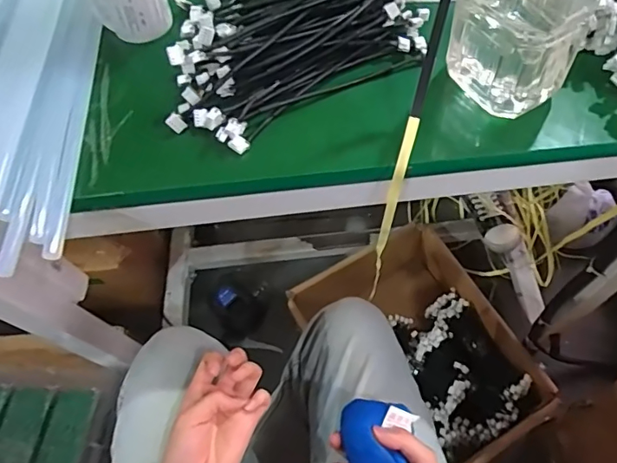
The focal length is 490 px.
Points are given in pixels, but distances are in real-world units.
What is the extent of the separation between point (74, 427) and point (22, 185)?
0.52 metres

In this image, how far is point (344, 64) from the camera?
1.393 ft

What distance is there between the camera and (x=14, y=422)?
815mm

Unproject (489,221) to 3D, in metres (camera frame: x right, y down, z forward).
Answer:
(0.396, -0.022, 1.032)

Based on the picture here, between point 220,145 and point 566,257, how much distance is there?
0.96 metres

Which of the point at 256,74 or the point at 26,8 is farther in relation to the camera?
the point at 26,8

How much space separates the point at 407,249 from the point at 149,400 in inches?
26.71

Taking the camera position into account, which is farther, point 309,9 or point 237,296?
point 237,296

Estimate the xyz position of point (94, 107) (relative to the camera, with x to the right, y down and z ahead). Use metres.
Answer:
(-0.177, -0.106, 0.435)

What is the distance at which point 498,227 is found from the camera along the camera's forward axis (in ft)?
3.32

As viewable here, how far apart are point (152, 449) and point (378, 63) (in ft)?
1.32

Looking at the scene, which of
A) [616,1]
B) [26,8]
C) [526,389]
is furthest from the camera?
[526,389]

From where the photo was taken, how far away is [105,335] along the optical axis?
75.3cm

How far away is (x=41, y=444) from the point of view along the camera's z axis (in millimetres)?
791

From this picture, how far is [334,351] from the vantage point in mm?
570

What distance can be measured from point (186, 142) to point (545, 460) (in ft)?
2.90

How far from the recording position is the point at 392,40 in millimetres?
429

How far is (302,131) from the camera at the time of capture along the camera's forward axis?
40.4 centimetres

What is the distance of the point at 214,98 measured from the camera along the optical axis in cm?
41.1

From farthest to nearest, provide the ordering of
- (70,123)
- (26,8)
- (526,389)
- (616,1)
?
(526,389) > (26,8) > (70,123) > (616,1)

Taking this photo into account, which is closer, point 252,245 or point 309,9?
point 309,9

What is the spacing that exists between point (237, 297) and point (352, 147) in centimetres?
79.5

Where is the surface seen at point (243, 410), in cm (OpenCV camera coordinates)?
(-5.3, 15.4, 45.6)
